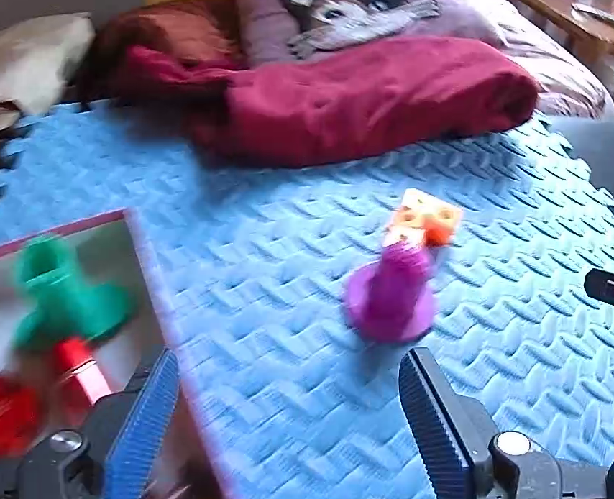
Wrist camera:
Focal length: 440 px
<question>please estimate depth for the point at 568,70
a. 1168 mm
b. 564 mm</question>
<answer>b</answer>
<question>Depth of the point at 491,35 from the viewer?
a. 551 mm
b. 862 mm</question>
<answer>a</answer>
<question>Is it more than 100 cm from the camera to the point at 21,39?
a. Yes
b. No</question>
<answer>b</answer>
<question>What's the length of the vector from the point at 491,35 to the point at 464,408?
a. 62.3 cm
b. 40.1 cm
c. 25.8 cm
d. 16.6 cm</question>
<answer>a</answer>
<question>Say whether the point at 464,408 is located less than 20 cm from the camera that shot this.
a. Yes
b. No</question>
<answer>a</answer>
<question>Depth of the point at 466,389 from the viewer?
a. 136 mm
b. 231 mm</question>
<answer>b</answer>
